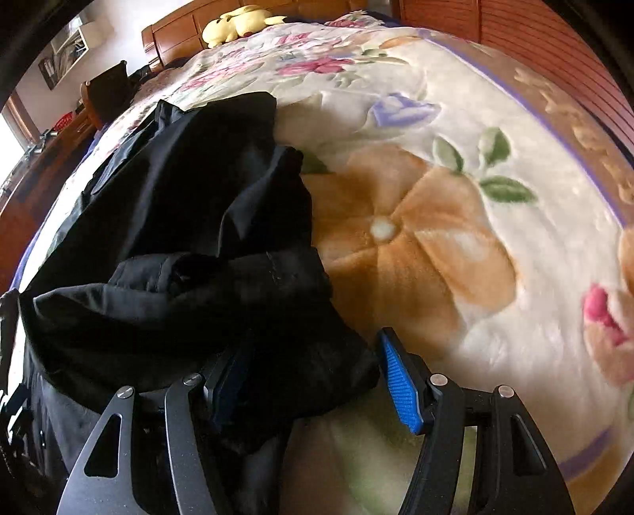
the spot at pixel x=332, y=387 observed depth (centimetres): 10
the spot at pixel x=312, y=323 range from camera (centimetres): 11
the spot at pixel x=316, y=294 depth (centimetres): 11
the spot at pixel x=300, y=443 or the spot at pixel x=405, y=406 farther away: spot at pixel x=300, y=443
depth reading for the spot at pixel x=347, y=367 (centimetres): 11
3D dist the spot at pixel x=347, y=367 to the spot at pixel x=332, y=387 (centimetres): 1
